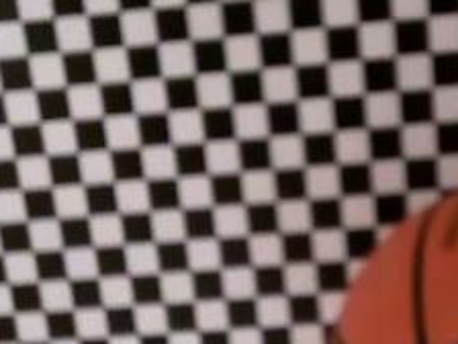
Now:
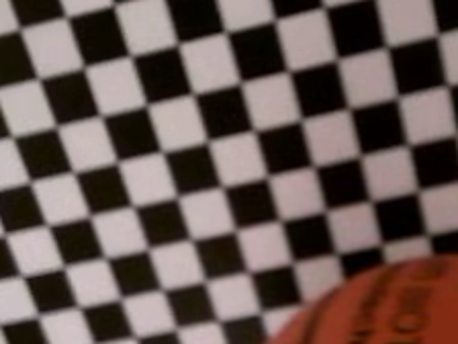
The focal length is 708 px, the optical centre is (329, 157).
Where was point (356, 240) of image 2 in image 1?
[457, 181]
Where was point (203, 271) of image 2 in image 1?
[343, 189]
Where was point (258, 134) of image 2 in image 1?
[403, 94]
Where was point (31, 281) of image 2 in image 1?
[218, 180]
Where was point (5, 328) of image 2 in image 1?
[189, 213]
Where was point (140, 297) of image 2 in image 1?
[293, 203]
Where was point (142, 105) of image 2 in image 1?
[327, 63]
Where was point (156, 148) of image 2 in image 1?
[330, 94]
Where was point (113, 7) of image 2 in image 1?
out of view
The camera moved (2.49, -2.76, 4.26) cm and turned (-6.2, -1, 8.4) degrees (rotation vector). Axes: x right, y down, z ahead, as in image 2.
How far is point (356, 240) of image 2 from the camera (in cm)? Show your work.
In image 1: (457, 181)
Lens distortion: small
With the camera's turn undone = (457, 181) rotated by (6.2, 1, -8.4) degrees = (467, 84)
Disparity in y = 84 - 240 = -156 px
Pixels from centre = 84 - 157 = -73 px
Depth = (focal length · move down - pixels from centre · move ahead) / disparity = (708 · (-2.76) - (-73) · 4.26) / (-156) = (-1954.08 - (-310.98)) / (-156) = -1643.1 / (-156) = 10.5 cm
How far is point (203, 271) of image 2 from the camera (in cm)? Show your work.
In image 1: (343, 189)
Lens distortion: small
With the camera's turn undone = (343, 189) rotated by (6.2, 1, -8.4) degrees = (354, 109)
Disparity in y = 109 - 271 = -162 px
Pixels from centre = 109 - 157 = -48 px
Depth = (focal length · move down - pixels from centre · move ahead) / disparity = (708 · (-2.76) - (-48) · 4.26) / (-162) = (-1954.08 - (-204.48)) / (-162) = -1749.6 / (-162) = 10.8 cm
